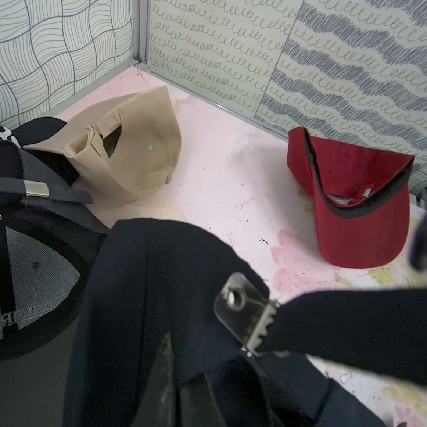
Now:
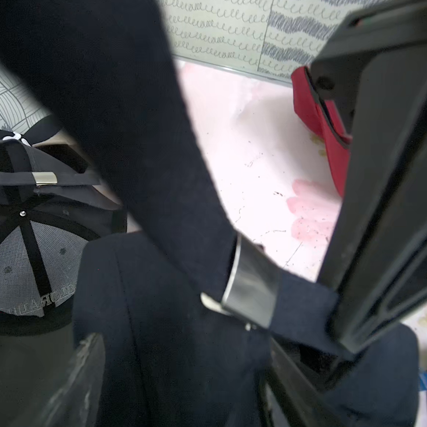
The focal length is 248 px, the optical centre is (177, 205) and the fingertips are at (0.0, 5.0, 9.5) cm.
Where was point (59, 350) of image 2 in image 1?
[15, 382]
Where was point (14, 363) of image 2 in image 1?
out of view
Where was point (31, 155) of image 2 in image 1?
[24, 161]
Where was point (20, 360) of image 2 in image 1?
out of view
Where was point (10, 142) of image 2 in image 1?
[3, 143]
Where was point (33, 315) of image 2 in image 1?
out of view
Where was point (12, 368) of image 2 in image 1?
out of view
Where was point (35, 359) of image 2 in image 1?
out of view
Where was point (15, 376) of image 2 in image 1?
out of view
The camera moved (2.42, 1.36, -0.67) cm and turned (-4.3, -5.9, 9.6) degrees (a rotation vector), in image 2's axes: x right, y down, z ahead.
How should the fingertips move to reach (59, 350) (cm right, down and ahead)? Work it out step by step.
Match in image 1: (15, 382)
Lens distortion: small, but non-square pixels can throw off triangulation
Depth ≈ 25.6 cm
Right of the camera ≈ -12.2 cm
Down from the camera ≈ 14.1 cm
From the fingertips = (right, down, depth) - fingertips = (-12.2, 14.1, 25.6) - (0.0, 5.0, 9.5) = (-12.2, 9.1, 16.1) cm
If I closed now, would that point be between the fingertips? no
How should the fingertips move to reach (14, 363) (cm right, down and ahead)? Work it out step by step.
Match in image 1: out of view, so can't triangulate
Depth ≈ 23.4 cm
Right of the camera ≈ -15.4 cm
Down from the camera ≈ 14.0 cm
From the fingertips = (right, down, depth) - fingertips = (-15.4, 14.0, 23.4) - (0.0, 5.0, 9.5) = (-15.4, 9.0, 13.9) cm
If I closed now, would that point be between the fingertips? no
